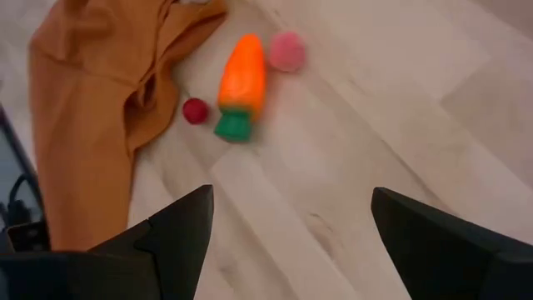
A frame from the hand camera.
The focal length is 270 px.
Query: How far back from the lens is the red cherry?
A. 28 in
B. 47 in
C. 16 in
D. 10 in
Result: D.
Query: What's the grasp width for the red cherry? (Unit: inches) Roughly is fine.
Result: 1 in
